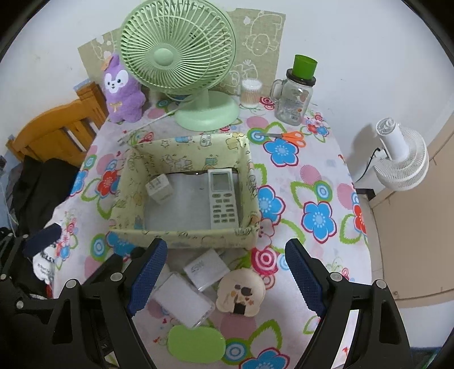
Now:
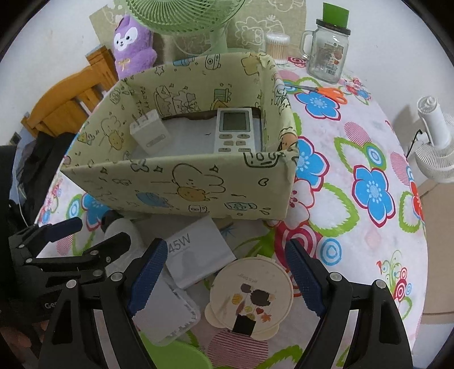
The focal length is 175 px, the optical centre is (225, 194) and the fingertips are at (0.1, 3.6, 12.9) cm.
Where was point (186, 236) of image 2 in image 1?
[201, 262]
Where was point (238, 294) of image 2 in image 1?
[234, 291]
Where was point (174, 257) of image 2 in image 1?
[195, 274]
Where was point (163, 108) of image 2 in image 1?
[167, 168]
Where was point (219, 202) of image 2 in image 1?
[219, 244]
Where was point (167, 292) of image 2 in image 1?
[194, 295]
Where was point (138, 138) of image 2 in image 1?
[154, 197]
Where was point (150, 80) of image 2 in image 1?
[157, 150]
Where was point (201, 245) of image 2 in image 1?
[210, 266]
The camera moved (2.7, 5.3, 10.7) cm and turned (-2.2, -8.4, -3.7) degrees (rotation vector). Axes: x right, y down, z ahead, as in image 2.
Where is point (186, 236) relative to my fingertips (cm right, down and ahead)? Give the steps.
In image 1: (201, 262)
Lens distortion: small
With the camera's turn undone = (201, 262) rotated by (2.2, 8.4, 3.7) degrees = (223, 253)
Disparity in x = 223 - 186 = 37 px
Pixels from centre = 223 - 225 = -2 px
Depth = (focal length * move right - pixels from centre * move ahead) / disparity = (175 * 2.7 - (-2) * 10.7) / 37 = (472.5 - (-21.4)) / 37 = 493.9 / 37 = 13.3 cm
Right of the camera = (x - centre x) * depth / focal length = (186 - 225) * 13.3 / 175 = -3.0 cm
Down from the camera = (y - centre y) * depth / focal length = (236 - 194) * 13.3 / 175 = 3.2 cm
Offset = (right, down, depth) - fingertips = (-3.0, 3.2, 13.3) - (0.1, 3.6, 12.9) = (-3.1, -0.4, 0.4) cm
Between the fingers? maybe
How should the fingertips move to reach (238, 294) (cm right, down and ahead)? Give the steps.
In image 1: (234, 291)
Lens distortion: too large to triangulate
Depth by eye: about 13.2 cm
Right of the camera: about 1.1 cm
Down from the camera: about 8.6 cm
Offset = (right, down, depth) - fingertips = (1.1, 8.6, 13.2) - (0.1, 3.6, 12.9) = (1.0, 5.0, 0.3) cm
Between the fingers? no
